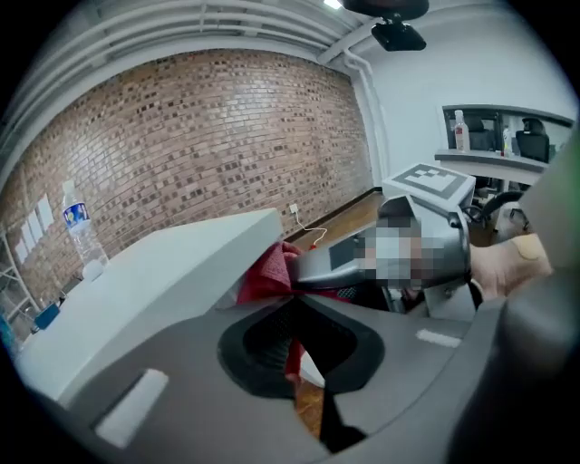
[request] Is the spot at (369, 209) nearer to the camera than the spot at (225, 139), or the other way round?
[reply] The spot at (225, 139).
[request] 6.7 ft: is the spot at (191, 197) farther than that from the camera? Yes or no?
[reply] No.
[request] Can you tell how far the spot at (216, 188) is from the camera?
[reply] 3.6 ft.
